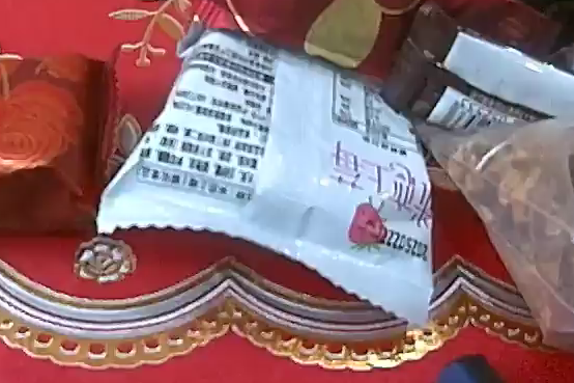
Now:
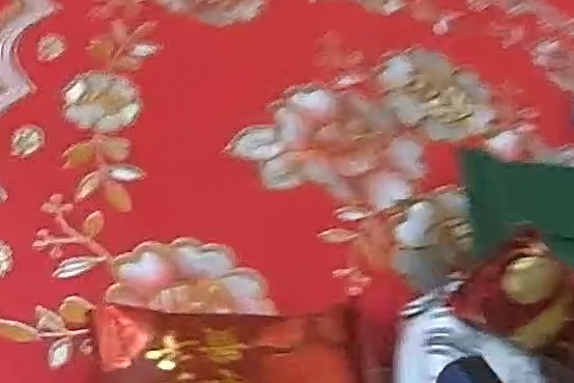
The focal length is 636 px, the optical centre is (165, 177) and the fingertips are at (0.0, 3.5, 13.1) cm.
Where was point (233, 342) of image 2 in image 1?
out of view
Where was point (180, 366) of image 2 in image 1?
out of view
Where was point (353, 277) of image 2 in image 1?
[144, 49]
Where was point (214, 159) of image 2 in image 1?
out of view
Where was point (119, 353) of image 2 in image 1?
out of view
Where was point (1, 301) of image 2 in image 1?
out of view
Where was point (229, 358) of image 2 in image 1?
out of view
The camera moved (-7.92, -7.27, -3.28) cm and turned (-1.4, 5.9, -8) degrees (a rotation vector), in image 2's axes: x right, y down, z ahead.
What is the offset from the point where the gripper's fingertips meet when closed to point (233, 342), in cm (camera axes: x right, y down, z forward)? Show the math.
Match in image 1: out of view, so can't triangulate
Depth ≈ 15.6 cm
Right of the camera ≈ 1.7 cm
Down from the camera ≈ 4.2 cm
From the fingertips = (right, down, depth) − fingertips = (1.7, 4.2, 15.6) − (0.0, 3.5, 13.1) = (1.7, 0.7, 2.5) cm
Between the fingers? no
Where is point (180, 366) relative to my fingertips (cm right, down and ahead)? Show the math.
Match in image 1: out of view, so can't triangulate
Depth ≈ 14.9 cm
Right of the camera ≈ 0.4 cm
Down from the camera ≈ 4.6 cm
From the fingertips = (right, down, depth) − fingertips = (0.4, 4.6, 14.9) − (0.0, 3.5, 13.1) = (0.4, 1.1, 1.8) cm
Between the fingers? maybe
